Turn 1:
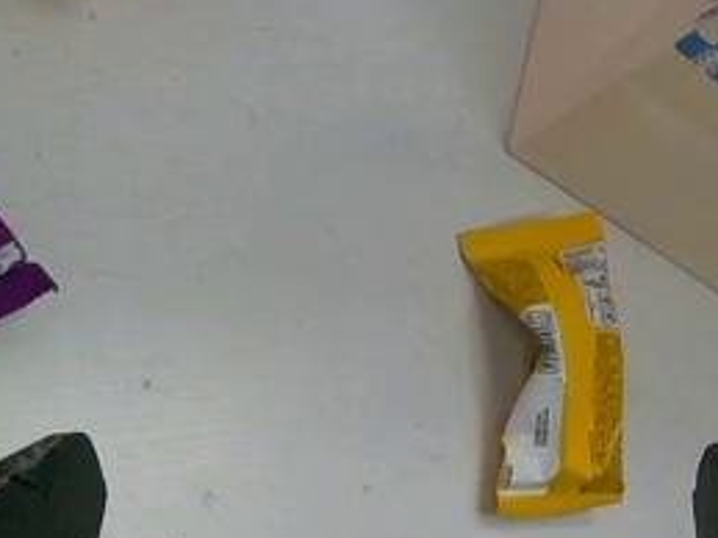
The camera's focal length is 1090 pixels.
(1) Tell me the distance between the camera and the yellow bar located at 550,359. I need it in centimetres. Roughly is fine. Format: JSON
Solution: {"result_cm": 45}
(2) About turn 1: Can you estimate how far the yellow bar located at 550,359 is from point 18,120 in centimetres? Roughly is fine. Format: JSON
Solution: {"result_cm": 22}
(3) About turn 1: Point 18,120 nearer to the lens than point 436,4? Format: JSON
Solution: {"result": true}
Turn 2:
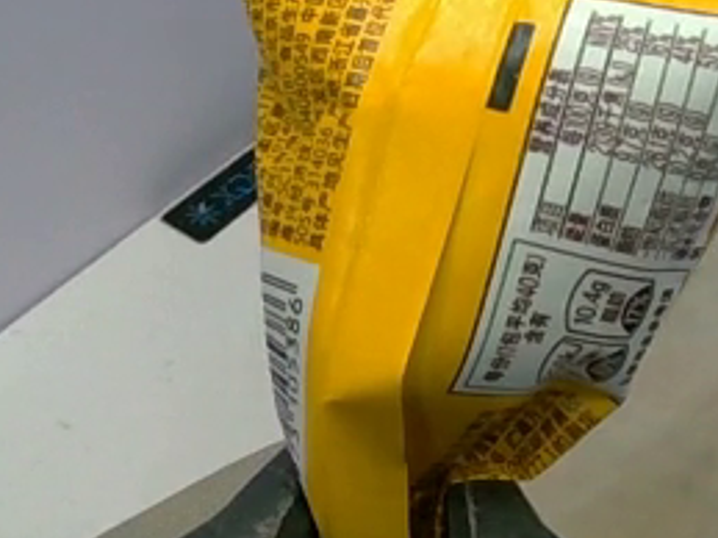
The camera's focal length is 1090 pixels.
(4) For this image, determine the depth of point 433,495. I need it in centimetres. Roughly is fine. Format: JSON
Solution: {"result_cm": 11}
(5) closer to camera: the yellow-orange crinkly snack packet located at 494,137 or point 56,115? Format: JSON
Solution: {"result": "yellow-orange crinkly snack packet located at 494,137"}
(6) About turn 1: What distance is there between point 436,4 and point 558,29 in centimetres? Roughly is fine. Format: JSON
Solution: {"result_cm": 6}
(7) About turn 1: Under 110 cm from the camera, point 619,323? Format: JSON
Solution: {"result": true}
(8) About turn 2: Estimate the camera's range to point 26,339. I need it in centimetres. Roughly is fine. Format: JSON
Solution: {"result_cm": 59}
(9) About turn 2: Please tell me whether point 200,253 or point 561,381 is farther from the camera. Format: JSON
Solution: {"result": "point 200,253"}
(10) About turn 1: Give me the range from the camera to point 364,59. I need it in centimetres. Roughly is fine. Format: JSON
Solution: {"result_cm": 48}
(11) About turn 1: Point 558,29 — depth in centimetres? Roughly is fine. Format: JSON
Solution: {"result_cm": 51}
